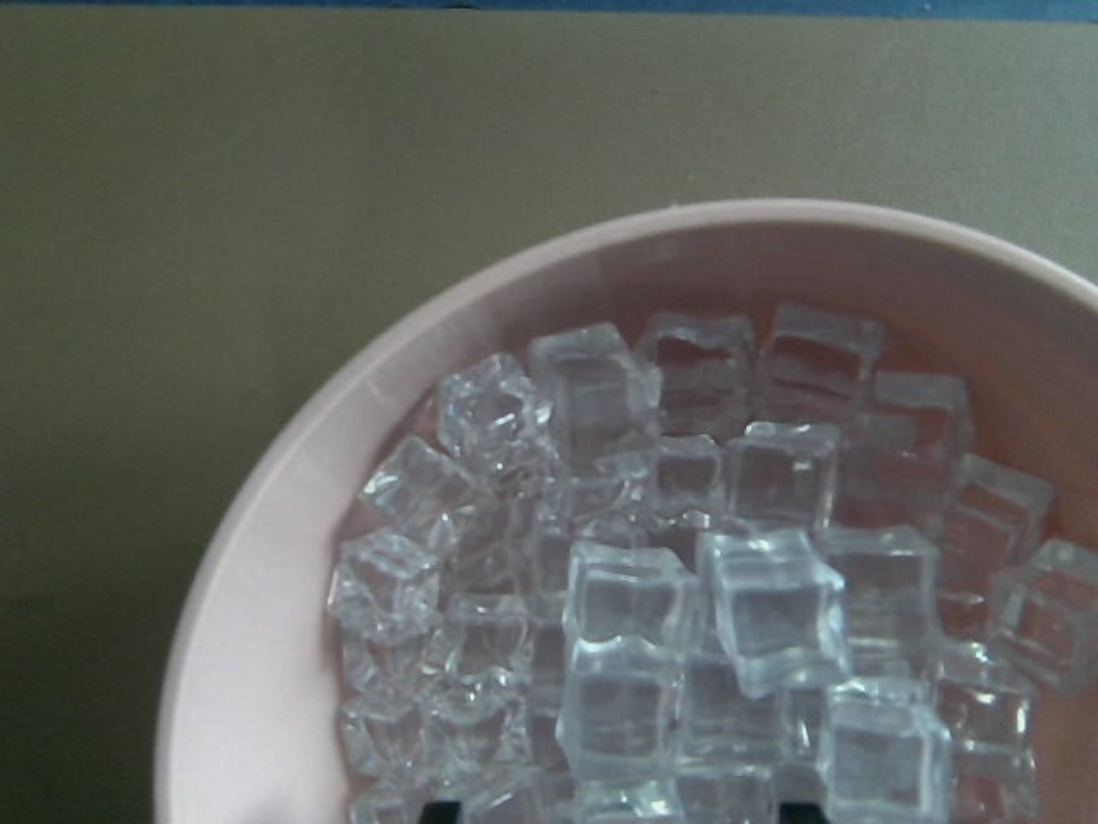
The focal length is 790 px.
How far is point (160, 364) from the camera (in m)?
0.224
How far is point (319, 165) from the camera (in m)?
0.217
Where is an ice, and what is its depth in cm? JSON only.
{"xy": [704, 359], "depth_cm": 17.5}
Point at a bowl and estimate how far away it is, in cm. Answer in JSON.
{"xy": [978, 308], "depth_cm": 13.9}
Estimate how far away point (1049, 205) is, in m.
0.217
